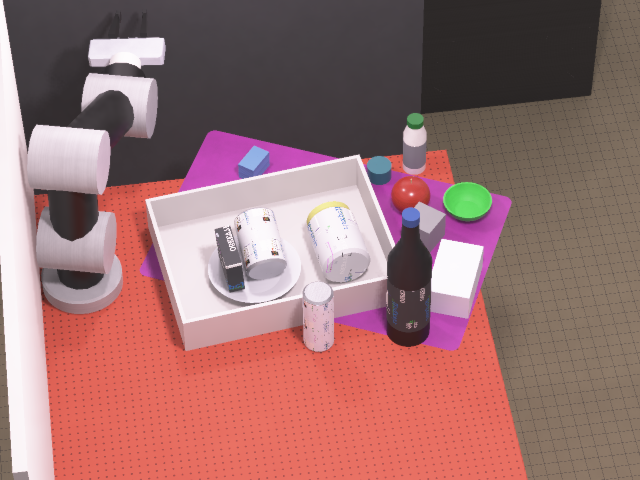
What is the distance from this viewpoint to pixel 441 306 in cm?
383.6

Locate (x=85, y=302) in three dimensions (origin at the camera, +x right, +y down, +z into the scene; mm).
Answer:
(-410, 109, 3838)

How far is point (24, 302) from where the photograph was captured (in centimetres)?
333.2

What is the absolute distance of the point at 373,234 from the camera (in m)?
3.973

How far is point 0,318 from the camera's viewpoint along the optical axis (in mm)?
4930

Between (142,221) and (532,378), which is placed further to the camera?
(532,378)

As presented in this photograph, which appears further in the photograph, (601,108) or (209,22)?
(601,108)

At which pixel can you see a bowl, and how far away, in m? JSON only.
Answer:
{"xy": [467, 201], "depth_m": 4.022}

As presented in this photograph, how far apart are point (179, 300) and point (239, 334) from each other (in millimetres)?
122

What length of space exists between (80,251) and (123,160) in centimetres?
73.1

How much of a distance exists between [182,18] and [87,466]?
3.236 feet

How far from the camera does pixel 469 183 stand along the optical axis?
4.014m

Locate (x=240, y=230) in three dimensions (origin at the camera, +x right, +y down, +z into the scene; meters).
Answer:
(-0.141, -0.017, 3.880)

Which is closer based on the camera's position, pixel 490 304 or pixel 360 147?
pixel 360 147

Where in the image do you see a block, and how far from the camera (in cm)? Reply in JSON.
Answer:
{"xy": [254, 163], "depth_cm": 404.9}

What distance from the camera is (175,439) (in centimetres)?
367.9

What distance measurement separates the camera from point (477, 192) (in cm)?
401.7

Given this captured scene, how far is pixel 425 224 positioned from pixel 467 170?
1314 millimetres

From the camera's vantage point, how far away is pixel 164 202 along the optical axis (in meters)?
3.949
